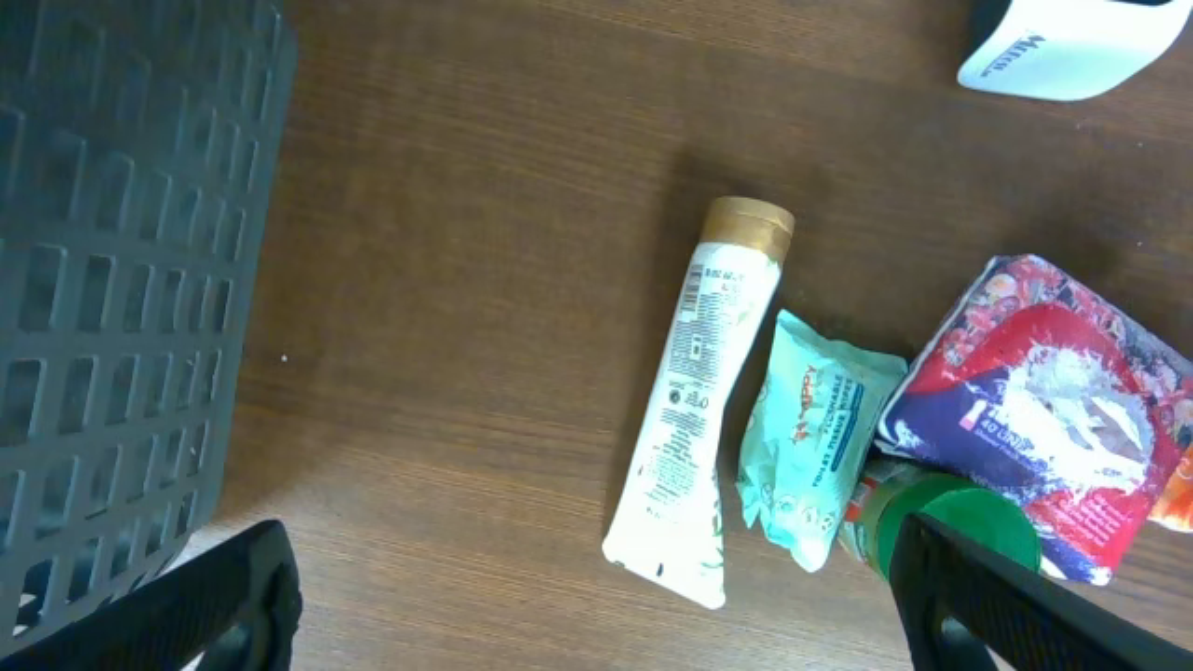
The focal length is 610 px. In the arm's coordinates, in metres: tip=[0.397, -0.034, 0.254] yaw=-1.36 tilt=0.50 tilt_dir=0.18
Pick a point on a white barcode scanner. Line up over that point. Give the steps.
White barcode scanner: pixel (1063, 47)
Where the gripper would land: (587, 414)
Gap right in the picture ≈ 0.251 m
Gap up in the picture ≈ 0.200 m
Picture right, in the arm's axes = (cos(yaw), sin(yaw)) = (cos(-1.36), sin(-1.36)) = (0.209, -0.978)
Picture up, in the arm's axes = (-sin(yaw), cos(yaw)) = (0.978, 0.209)
Move = gap right × picture right + gap up × picture up = 0.251 × (0.209, -0.978) + 0.200 × (0.978, 0.209) = (0.248, -0.204) m
Target = tip + move = (0.397, -0.034) + (0.248, -0.204) = (0.645, -0.238) m
Length of the move = √(0.248² + (-0.204)²) = 0.321 m
Lined up to begin with (within 0.02 m)? 0.321 ≥ 0.02, so no
